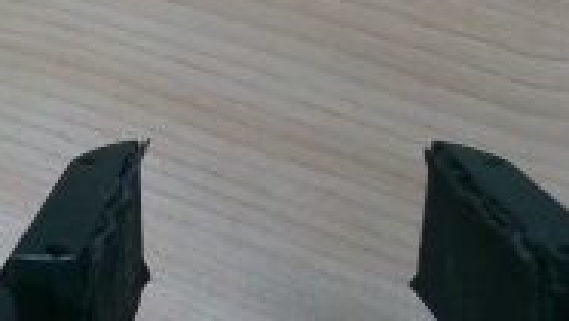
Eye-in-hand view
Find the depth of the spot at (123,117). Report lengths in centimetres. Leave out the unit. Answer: 16.1
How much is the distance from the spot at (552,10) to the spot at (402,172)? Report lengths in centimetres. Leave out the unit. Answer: 6.9
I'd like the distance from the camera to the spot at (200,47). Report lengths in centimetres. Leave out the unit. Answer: 17.4
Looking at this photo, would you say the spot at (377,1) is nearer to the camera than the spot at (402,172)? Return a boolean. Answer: false
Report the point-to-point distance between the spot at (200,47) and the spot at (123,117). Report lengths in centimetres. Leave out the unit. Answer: 2.9
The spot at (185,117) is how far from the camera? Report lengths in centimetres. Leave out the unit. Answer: 16.2
